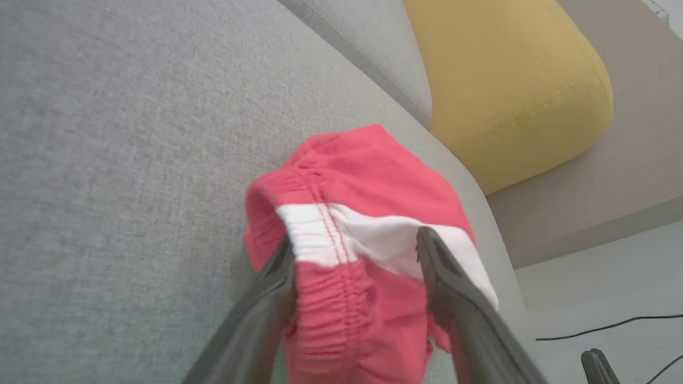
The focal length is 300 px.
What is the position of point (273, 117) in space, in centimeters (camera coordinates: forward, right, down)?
(19.9, -4.4, -4.8)

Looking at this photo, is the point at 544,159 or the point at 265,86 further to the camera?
the point at 544,159

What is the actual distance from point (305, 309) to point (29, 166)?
103 millimetres

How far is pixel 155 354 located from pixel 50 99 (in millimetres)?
100

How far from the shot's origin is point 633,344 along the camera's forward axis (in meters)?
0.640

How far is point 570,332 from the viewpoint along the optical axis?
75.1 cm

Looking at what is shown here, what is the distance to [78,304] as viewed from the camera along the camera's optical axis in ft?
0.306

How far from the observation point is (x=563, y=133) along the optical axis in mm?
682

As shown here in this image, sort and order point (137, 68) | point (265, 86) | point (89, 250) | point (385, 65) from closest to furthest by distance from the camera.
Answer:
point (89, 250) → point (137, 68) → point (265, 86) → point (385, 65)

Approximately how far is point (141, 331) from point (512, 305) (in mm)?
510

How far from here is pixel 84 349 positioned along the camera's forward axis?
0.090 m

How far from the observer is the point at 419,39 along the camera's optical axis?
873 millimetres

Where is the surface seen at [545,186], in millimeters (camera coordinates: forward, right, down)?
(795, 574, -17)

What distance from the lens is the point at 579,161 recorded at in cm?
75.6

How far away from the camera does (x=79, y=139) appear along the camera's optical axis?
0.113m

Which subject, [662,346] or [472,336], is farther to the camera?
[662,346]

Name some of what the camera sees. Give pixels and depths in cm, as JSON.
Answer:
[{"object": "gathered elastic waistband", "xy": [329, 320], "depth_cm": 9.0}]

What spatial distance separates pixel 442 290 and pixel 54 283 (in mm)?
118
